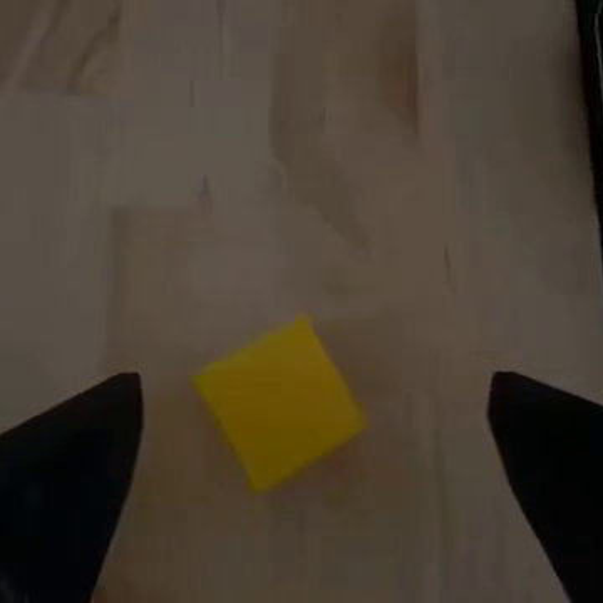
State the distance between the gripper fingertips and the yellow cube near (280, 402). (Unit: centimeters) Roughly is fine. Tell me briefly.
From the fingertips, the distance to the yellow cube near (280, 402) comes to 2 cm.
